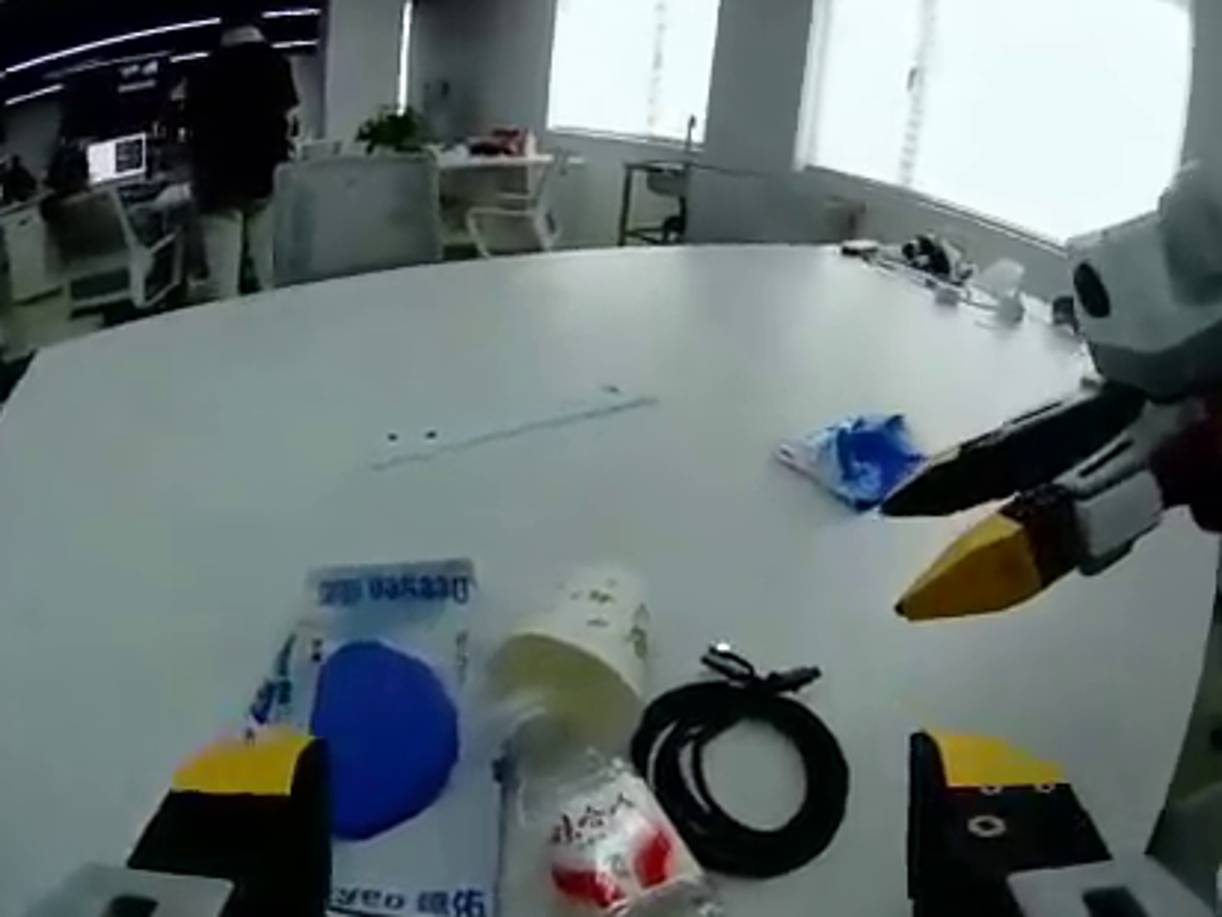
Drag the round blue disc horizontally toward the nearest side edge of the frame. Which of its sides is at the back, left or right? right
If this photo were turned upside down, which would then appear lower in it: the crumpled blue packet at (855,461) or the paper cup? the crumpled blue packet
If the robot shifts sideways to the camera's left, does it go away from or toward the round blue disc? toward
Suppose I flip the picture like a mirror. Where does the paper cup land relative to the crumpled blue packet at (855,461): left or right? right
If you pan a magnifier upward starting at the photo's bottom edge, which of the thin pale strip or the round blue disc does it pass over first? the round blue disc
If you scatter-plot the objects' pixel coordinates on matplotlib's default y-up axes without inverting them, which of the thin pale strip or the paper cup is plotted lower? the thin pale strip
